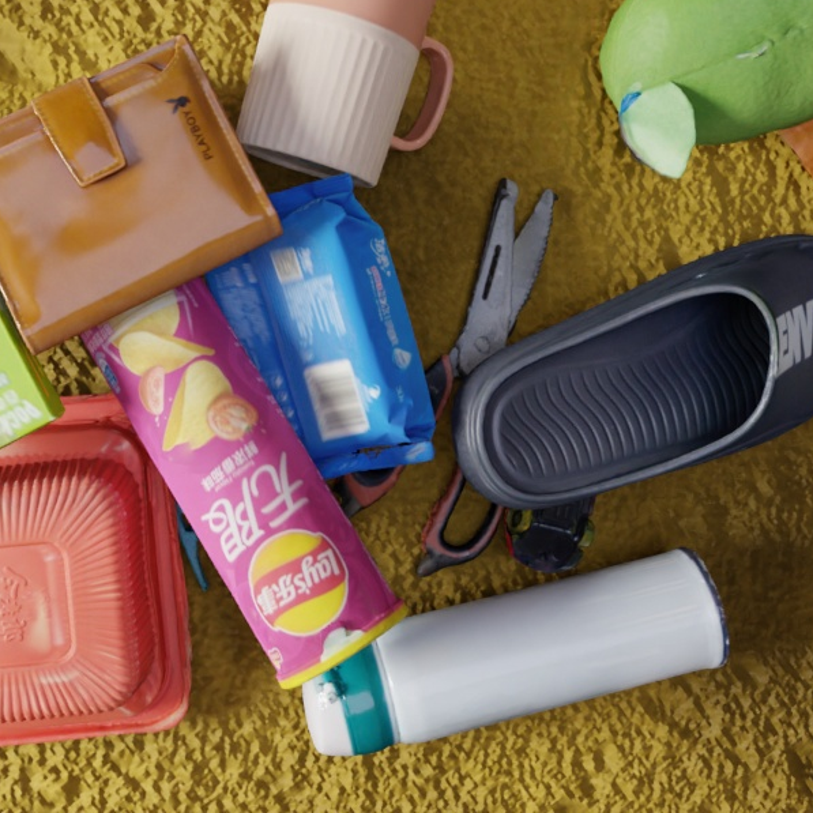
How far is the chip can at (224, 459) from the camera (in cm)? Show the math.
Opposite edges: (143, 305), (346, 659)
Actual size across the line of sight: about 20.1 cm
Apparent size = sqrt((346 - 143)^2 + (659 - 305)^2) = 408 px
Focal length: about 1250 px
Depth = focal length * actual size / apparent size = 1250 * 20.1 / 408 = 61.6 cm
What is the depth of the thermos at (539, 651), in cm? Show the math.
Opposite edges: (303, 707), (719, 602)
Actual size across the line of sight: about 23.2 cm
Apparent size = sqrt((719 - 303)^2 + (707 - 602)^2) = 429 px
Depth = focal length * actual size / apparent size = 1250 * 23.2 / 429 = 67.6 cm
